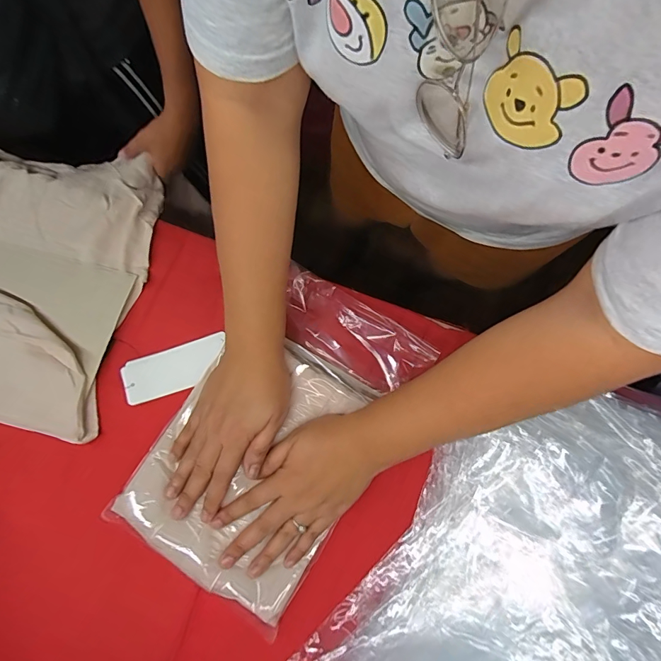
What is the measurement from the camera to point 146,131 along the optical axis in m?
0.544

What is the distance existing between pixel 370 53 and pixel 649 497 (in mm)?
453

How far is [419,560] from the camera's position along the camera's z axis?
403mm

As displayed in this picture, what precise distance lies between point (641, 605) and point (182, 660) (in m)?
0.447

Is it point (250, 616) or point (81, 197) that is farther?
point (81, 197)

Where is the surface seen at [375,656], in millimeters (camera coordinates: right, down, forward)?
(44, 316, 387)

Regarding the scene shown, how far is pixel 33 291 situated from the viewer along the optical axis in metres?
0.533

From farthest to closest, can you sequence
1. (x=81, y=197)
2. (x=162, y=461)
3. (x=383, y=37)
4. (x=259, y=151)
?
(x=81, y=197)
(x=162, y=461)
(x=259, y=151)
(x=383, y=37)

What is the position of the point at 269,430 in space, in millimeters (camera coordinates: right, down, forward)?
(-62, 102, 406)

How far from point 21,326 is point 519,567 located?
0.594 meters

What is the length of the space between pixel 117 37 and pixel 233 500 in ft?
2.018

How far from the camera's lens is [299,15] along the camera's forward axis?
0.799ft

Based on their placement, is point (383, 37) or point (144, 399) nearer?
point (383, 37)

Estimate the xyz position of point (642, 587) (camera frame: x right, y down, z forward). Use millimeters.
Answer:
(295, 243, 376)

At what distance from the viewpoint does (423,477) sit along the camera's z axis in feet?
1.456

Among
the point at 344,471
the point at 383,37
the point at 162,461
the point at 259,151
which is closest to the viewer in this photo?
the point at 383,37

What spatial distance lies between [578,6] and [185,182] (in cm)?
65.0

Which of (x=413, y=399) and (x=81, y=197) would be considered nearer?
(x=413, y=399)

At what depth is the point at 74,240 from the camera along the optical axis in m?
0.504

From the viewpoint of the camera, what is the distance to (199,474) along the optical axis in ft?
1.347

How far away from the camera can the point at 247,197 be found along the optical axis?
1.151 ft

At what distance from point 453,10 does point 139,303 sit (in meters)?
0.437

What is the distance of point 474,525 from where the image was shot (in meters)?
0.402
